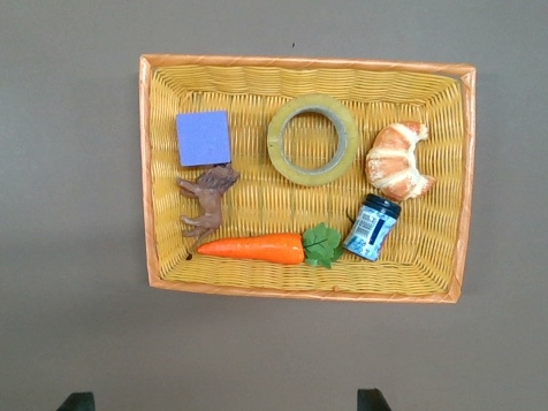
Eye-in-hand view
[request] Next, the distance between the point at x=223, y=51 and the basket at x=301, y=65.
[reply] approximately 12.1 centimetres
[request] What's the distance to the basket at x=301, y=65 from the camera position?
[reply] approximately 52.7 centimetres
[request] Guess how far the point at x=146, y=359 is from the lens.
[reply] approximately 62.7 centimetres
[request] Give the 3D distance separating the point at x=196, y=120 and the point at x=500, y=18.
[reply] approximately 40.4 centimetres
[request] Which object has the greater depth, the point at x=196, y=120 or the point at x=291, y=393?
[reply] the point at x=291, y=393
[request] How far is the point at x=223, y=51 from where the picture was taken?
[reply] approximately 58.9 centimetres
